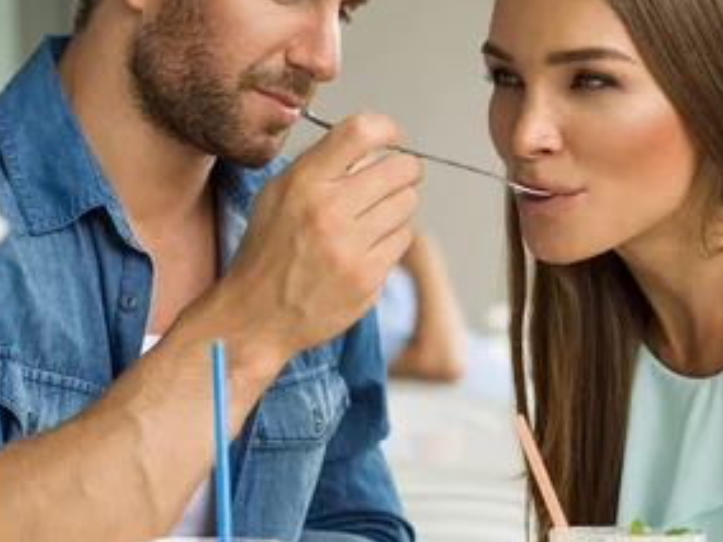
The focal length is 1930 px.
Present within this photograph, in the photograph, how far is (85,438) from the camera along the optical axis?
1501 millimetres

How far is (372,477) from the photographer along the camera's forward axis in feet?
6.91

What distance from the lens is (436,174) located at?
931cm

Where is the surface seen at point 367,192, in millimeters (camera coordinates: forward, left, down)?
(1585, -5, -65)

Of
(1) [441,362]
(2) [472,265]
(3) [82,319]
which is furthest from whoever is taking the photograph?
(2) [472,265]

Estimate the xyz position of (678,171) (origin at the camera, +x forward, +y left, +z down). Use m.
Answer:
(1.75, -0.29, -0.09)

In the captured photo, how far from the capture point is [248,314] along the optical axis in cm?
157

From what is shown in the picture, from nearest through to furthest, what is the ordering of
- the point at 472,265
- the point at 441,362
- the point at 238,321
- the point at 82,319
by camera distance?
the point at 238,321 → the point at 82,319 → the point at 441,362 → the point at 472,265

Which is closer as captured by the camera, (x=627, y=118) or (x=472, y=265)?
(x=627, y=118)

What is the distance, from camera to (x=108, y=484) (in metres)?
1.49

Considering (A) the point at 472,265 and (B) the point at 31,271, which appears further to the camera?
(A) the point at 472,265

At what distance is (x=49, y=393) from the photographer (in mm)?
1798

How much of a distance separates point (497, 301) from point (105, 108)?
24.2 ft

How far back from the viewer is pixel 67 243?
1.87 metres

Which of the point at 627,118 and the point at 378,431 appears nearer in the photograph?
the point at 627,118

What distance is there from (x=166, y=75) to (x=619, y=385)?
56 centimetres

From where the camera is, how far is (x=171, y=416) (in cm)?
150

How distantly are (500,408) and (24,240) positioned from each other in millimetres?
2425

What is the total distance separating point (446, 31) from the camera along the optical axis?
963cm

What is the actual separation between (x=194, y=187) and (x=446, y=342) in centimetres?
274

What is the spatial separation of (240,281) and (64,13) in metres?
6.23

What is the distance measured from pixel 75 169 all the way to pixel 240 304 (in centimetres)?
39

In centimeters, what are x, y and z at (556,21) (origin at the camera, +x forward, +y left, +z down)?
(174, -18, -23)
